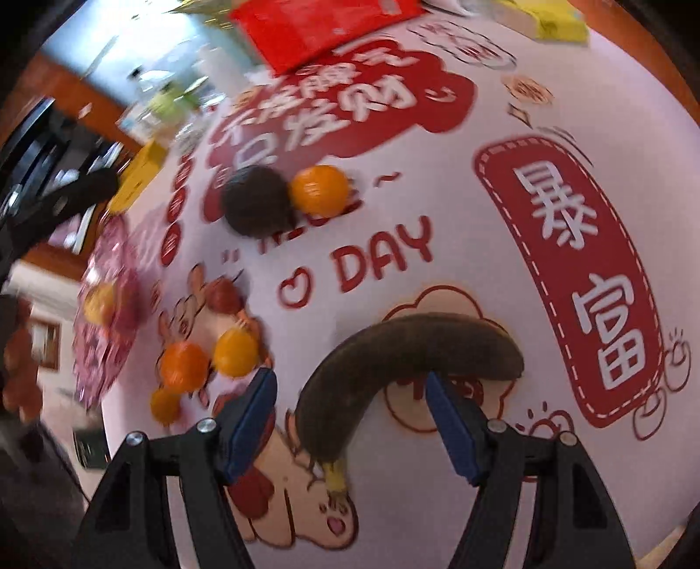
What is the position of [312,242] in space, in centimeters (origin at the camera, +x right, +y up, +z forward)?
(-2.8, 4.3, 19.2)

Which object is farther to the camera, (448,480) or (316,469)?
(316,469)

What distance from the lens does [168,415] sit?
0.192 m

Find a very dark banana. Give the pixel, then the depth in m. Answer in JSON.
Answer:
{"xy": [394, 363], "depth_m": 0.125}

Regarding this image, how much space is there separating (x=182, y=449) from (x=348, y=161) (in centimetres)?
21.8

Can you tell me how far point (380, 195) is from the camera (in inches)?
7.12

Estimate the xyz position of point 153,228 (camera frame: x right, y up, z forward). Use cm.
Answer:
(-30.3, 11.2, 31.8)

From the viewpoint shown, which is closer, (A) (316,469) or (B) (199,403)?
(A) (316,469)

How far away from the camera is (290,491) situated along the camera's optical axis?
0.153m

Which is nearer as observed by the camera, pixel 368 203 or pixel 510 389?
pixel 510 389

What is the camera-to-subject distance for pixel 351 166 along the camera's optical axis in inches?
7.77

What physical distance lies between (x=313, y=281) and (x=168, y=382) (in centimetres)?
14.8

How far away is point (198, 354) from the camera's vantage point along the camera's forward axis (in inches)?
7.38

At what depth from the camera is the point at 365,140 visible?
7.84 inches

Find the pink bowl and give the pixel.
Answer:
(105, 315)

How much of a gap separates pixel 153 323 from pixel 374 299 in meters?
0.268

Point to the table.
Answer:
[547,66]

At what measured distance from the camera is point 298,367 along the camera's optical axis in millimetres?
173

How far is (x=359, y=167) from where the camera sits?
0.194 metres

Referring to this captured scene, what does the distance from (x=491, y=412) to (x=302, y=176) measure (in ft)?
0.616

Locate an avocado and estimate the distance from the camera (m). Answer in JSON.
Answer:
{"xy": [258, 201], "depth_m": 0.164}
